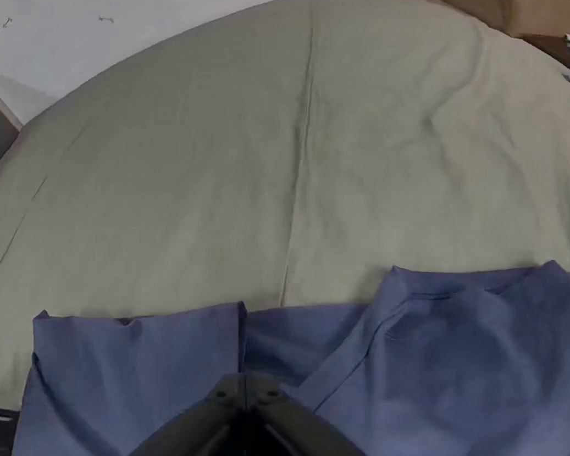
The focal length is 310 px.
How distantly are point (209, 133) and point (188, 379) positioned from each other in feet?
0.992

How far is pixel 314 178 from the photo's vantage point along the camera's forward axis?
0.945 ft

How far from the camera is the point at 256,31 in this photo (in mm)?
624

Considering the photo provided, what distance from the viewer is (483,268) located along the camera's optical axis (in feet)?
0.649

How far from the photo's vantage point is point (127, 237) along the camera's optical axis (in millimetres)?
305

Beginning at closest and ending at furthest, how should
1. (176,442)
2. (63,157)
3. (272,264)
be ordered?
(176,442), (272,264), (63,157)

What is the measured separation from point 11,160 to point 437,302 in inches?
41.97

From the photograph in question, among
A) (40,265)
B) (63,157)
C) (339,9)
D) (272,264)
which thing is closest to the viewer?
(272,264)

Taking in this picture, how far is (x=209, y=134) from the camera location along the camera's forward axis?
0.384 m

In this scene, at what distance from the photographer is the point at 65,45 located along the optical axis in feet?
2.589

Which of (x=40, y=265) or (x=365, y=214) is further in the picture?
(x=40, y=265)

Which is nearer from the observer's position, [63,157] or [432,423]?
[432,423]

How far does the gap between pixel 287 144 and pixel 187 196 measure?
4.74 inches

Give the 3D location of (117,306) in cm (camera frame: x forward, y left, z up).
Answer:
(25.2, 15.2, -7.1)

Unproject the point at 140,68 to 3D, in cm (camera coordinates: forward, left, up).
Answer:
(70.9, 37.0, 43.5)

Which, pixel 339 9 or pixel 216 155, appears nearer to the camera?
pixel 216 155

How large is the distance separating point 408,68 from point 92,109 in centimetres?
69.0

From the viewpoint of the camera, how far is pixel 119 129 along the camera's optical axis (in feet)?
1.596

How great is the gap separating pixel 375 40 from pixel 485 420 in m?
0.524

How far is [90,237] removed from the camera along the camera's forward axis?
322mm

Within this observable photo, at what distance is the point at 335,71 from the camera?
41.0 cm

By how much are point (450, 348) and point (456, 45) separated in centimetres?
46.4

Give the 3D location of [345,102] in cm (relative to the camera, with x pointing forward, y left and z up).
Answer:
(35.3, -7.5, 14.9)
